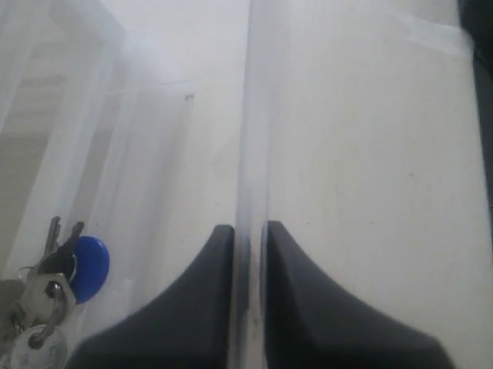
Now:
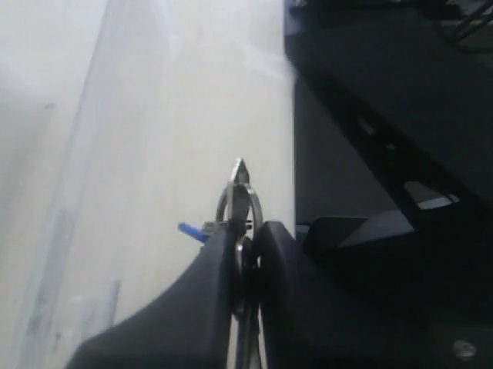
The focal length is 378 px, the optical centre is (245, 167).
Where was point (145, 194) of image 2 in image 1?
[303, 192]
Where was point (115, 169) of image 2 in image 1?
[267, 164]
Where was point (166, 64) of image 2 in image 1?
[311, 46]
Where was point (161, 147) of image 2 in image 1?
[316, 140]
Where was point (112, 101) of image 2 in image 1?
[256, 90]
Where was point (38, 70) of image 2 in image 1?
[175, 61]
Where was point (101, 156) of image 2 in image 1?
[250, 150]
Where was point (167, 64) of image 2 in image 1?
[313, 46]
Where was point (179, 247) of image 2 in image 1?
[351, 254]
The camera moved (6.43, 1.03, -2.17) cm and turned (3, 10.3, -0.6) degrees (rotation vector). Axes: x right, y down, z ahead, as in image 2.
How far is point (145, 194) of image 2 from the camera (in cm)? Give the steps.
Match in image 1: (303, 192)
Lens distortion: small
With the camera's turn undone = (303, 192) rotated by (-3, -10.3, 0.6) degrees = (234, 212)
Shift in x = 234 - 145 = 89 px
Pixels from centre = 234 - 245 = -11 px
Depth = (focal length * move right - pixels from centre * move ahead) / shift = (378 * 6.43 - (-11) * (-2.17)) / 89 = (2430.54 - 23.87) / 89 = 2406.67 / 89 = 27.0 cm
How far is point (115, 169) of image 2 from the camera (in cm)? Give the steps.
Match in image 1: (267, 164)
Lens distortion: small
With the camera's turn undone = (267, 164) rotated by (-3, -10.3, 0.6) degrees = (199, 184)
Shift in x = 199 - 115 = 84 px
Pixels from centre = 199 - 245 = -46 px
Depth = (focal length * move right - pixels from centre * move ahead) / shift = (378 * 6.43 - (-46) * (-2.17)) / 84 = (2430.54 - 99.82) / 84 = 2330.72 / 84 = 27.7 cm
